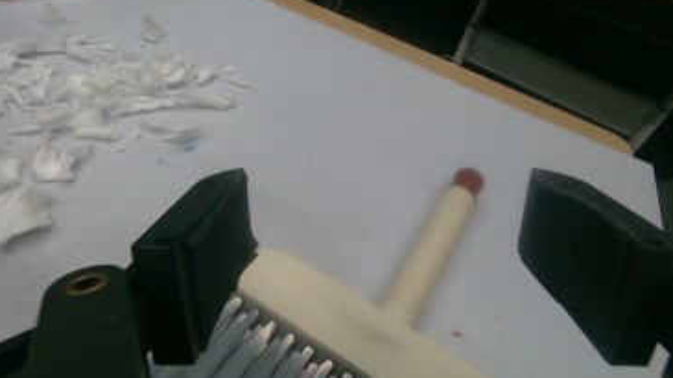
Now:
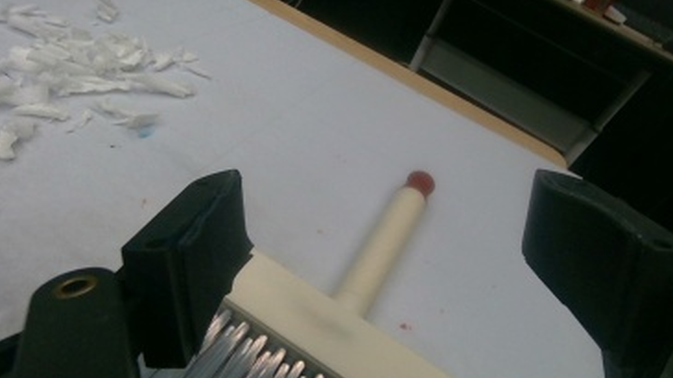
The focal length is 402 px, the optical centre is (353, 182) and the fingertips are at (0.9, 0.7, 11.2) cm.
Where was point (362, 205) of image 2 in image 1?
[407, 207]
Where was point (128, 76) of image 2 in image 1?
[173, 93]
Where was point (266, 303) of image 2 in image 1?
[309, 313]
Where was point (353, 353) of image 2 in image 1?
[401, 365]
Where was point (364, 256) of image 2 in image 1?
[411, 261]
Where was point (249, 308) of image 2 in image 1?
[292, 319]
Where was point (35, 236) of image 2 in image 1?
[93, 253]
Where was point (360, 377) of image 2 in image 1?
out of view
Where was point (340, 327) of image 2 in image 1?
[387, 337]
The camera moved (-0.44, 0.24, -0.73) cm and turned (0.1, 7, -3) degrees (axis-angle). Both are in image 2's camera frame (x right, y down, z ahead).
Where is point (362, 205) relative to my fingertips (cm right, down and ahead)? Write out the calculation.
Same point in image 1: (407, 207)
Lens distortion: small
Without the rotation = (407, 207) rotated by (-0.1, -7, 3) degrees = (356, 209)
Shift in x = 356 - 362 = -6 px, too small to triangulate
Depth by eye ≈ 28.5 cm
Right of the camera = (x - centre x) · depth / focal length = (362 - 353) · 28.5 / 402 = 0.6 cm
Down from the camera = (y - centre y) · depth / focal length = (205 - 182) · 28.5 / 402 = 1.6 cm
Offset = (right, down, depth) - fingertips = (0.6, 1.6, 28.5) - (0.9, 0.7, 11.2) = (-0.3, 0.9, 17.3) cm
Would the fingertips close on that exact spot? no
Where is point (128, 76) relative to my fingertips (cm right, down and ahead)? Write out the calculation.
Same point in image 1: (173, 93)
Lens distortion: small
Without the rotation = (173, 93) rotated by (-0.1, -7, 3) degrees = (116, 77)
Shift in x = 116 - 128 = -12 px
Pixels from centre = 116 - 353 = -237 px
Depth = (focal length · move right - pixels from centre · move ahead) / shift = (402 · (-0.44) - (-237) · (-0.73)) / (-12) = (-176.88 - 173.01) / (-12) = -349.89 / (-12) = 29.2 cm
Right of the camera ≈ -16.5 cm
Down from the camera ≈ -7.7 cm
Offset = (right, down, depth) - fingertips = (-16.5, -7.7, 29.2) - (0.9, 0.7, 11.2) = (-17.4, -8.4, 18.0) cm
Would the fingertips close on that exact spot? no
